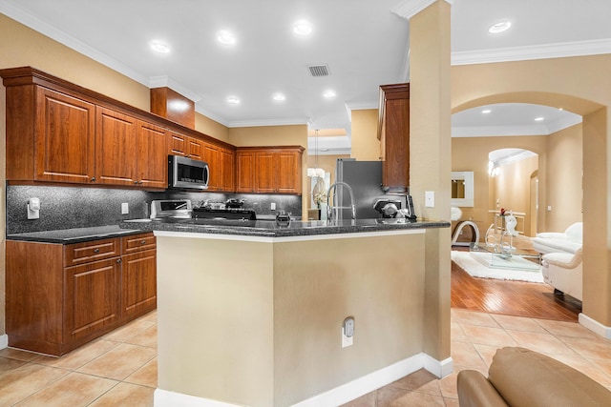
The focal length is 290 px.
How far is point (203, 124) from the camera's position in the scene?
5.36 metres

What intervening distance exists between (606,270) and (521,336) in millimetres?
1021

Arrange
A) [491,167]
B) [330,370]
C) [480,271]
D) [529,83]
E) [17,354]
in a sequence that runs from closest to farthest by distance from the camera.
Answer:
[330,370] < [17,354] < [529,83] < [480,271] < [491,167]

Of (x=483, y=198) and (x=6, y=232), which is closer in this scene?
(x=6, y=232)

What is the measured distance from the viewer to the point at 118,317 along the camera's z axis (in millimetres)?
2811

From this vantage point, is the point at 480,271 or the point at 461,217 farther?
the point at 461,217

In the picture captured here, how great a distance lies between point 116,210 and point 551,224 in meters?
8.69

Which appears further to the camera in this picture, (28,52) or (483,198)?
(483,198)

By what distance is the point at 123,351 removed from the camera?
2.44m

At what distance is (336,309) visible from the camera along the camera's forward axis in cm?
174

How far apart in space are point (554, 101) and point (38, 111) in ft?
15.8

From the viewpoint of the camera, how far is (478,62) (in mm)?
2924

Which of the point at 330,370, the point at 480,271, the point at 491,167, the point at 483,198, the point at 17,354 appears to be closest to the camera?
the point at 330,370

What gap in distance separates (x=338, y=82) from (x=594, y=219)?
3259 mm

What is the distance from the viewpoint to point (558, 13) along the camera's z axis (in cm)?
238

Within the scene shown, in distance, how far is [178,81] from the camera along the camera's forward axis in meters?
4.06

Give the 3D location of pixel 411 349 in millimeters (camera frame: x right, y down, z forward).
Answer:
(777, 1066, 2115)

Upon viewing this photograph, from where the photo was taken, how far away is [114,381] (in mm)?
2029

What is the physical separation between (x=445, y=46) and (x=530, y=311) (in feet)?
10.1

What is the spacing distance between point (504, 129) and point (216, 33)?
725cm

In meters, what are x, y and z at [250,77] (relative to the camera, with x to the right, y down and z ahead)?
(-0.74, -1.71, 3.93)

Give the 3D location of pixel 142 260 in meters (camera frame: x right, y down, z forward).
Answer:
(-1.74, 0.61, 3.10)

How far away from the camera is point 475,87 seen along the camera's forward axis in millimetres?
2926
